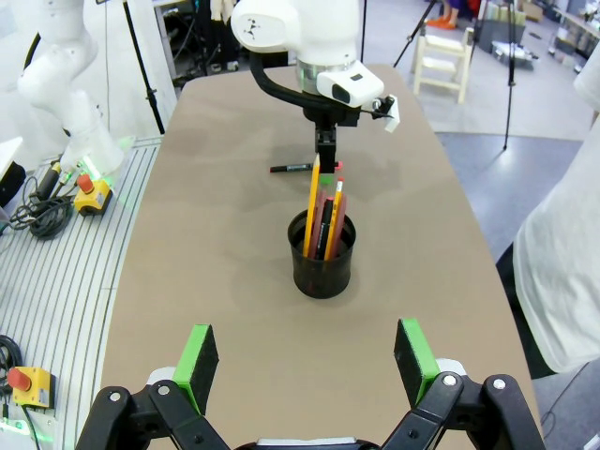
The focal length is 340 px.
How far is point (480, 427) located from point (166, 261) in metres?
0.509

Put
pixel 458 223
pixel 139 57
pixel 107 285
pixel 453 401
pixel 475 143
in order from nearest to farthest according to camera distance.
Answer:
pixel 453 401
pixel 458 223
pixel 107 285
pixel 139 57
pixel 475 143

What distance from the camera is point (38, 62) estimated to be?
1.718 feet

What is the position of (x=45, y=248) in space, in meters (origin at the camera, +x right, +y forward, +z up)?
(-0.666, 0.713, -0.039)

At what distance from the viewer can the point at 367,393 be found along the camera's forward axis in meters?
0.381

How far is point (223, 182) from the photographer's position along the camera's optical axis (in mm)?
615

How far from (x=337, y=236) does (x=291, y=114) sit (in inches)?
16.47

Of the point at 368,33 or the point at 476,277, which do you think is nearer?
the point at 476,277

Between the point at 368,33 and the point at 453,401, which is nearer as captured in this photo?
the point at 453,401

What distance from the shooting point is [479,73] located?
113.56 inches

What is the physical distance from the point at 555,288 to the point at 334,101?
0.490 meters

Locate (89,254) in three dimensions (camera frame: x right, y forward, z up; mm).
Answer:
(-498, 697, -48)

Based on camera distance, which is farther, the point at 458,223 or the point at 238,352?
the point at 458,223

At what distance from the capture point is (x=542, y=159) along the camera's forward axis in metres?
2.063

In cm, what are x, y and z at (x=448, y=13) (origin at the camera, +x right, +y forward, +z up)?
(189.0, 339.4, 280.9)

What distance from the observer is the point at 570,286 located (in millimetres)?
434

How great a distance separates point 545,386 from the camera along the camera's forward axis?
114.9 centimetres

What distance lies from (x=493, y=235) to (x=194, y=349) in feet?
6.276

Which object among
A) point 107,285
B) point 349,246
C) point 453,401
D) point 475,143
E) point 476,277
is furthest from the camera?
point 475,143

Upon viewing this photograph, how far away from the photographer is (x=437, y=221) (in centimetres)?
53.5

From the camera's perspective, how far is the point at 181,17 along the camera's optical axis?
10.241 feet

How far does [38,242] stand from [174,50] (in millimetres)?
3070

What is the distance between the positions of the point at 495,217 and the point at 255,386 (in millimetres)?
1835
